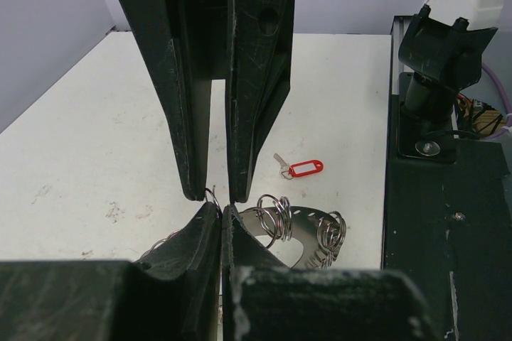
if the gripper shifts left, is it moving toward the small silver key @ (284, 170)? Yes or no?
no
Is the gap between the gripper fingertips and the red-tagged key @ (305, 168) larger than 20 cm, measured in a straight line? Yes or no?
yes
After a forward step of 30 cm, would the gripper's fingertips sit beyond the small silver key @ (284, 170)? Yes or no?
yes
